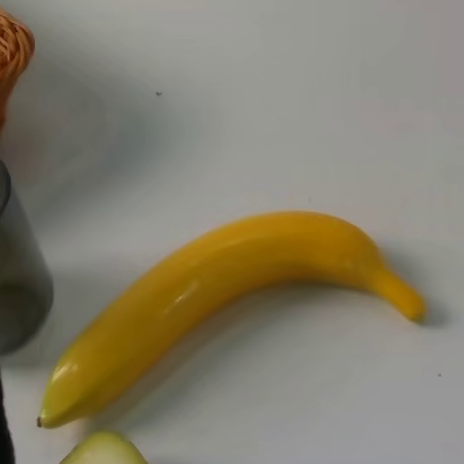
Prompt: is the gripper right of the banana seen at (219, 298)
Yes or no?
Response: yes

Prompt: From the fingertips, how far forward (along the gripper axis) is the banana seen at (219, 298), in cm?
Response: 26.3 centimeters

